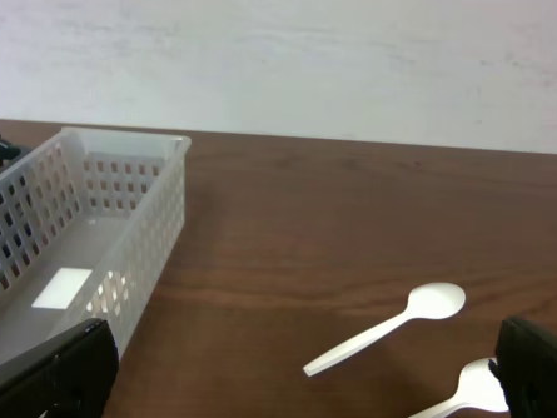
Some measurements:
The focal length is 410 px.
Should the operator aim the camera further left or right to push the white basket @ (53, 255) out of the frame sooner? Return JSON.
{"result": "right"}
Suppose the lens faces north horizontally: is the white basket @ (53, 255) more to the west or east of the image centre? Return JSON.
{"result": "west"}
